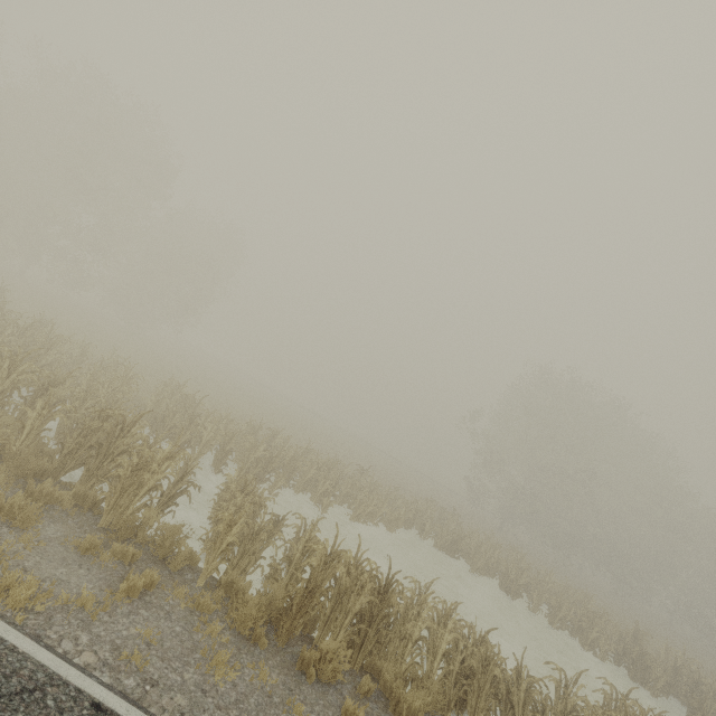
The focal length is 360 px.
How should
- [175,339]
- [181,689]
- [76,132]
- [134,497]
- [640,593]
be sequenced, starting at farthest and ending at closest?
[175,339] → [640,593] → [76,132] → [134,497] → [181,689]

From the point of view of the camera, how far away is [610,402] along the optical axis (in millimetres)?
34500

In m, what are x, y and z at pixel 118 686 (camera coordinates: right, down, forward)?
(-2.84, 3.89, 4.24)

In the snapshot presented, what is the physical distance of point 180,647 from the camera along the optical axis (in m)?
5.23

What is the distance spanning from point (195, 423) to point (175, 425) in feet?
2.76

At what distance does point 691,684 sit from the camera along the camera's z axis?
14992 mm

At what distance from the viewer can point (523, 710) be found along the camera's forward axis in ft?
24.8

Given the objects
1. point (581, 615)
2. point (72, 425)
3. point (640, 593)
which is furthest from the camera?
point (640, 593)

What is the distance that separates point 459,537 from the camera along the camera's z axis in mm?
19219

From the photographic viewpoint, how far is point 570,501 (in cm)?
2959

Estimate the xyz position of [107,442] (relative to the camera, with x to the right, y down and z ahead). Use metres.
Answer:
(-5.29, 1.79, 7.57)

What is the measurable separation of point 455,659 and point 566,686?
3.80m

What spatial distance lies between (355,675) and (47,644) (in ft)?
16.1

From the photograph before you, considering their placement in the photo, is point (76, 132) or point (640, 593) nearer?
point (76, 132)

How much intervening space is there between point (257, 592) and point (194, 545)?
120 inches

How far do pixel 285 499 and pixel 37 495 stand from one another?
979cm

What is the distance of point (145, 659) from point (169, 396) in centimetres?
1141

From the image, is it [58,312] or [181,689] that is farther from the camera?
[58,312]

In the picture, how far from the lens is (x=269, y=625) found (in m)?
6.61

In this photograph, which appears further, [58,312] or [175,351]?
[175,351]

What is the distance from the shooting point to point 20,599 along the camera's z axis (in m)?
4.49
